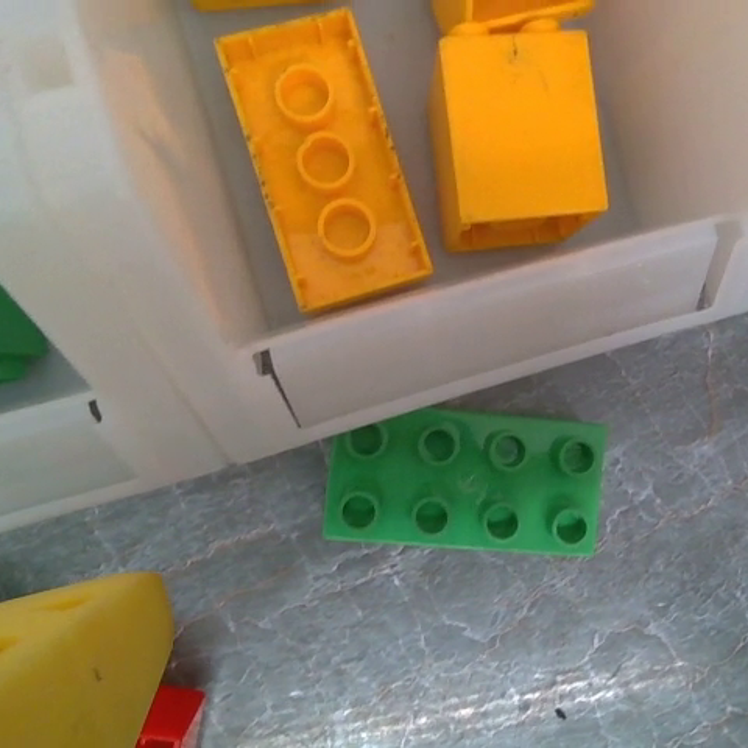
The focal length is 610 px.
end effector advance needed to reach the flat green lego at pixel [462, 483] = 46 mm.
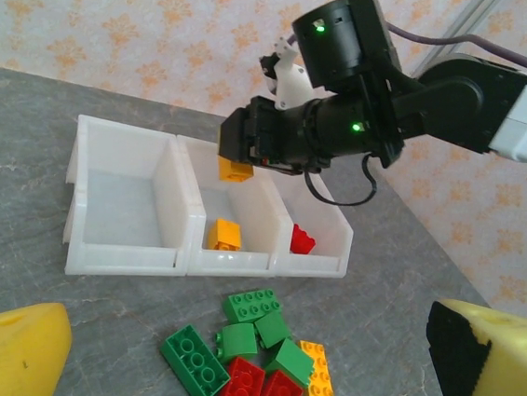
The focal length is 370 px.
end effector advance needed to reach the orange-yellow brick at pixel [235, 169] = 314 mm.
